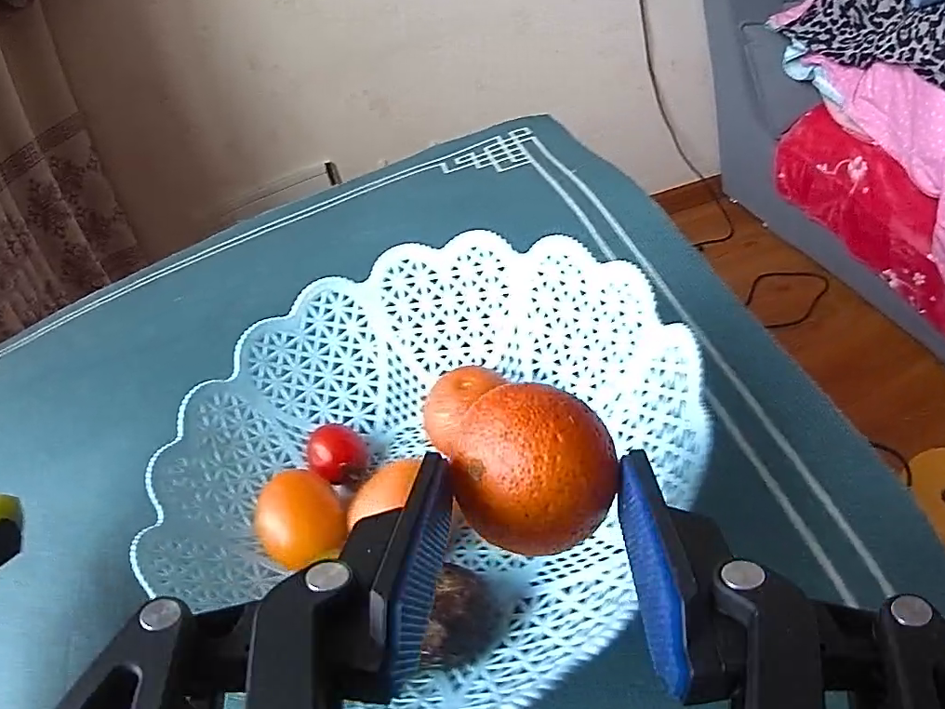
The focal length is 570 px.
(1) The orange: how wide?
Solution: About 0.035 m.
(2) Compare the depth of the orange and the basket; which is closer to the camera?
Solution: The orange.
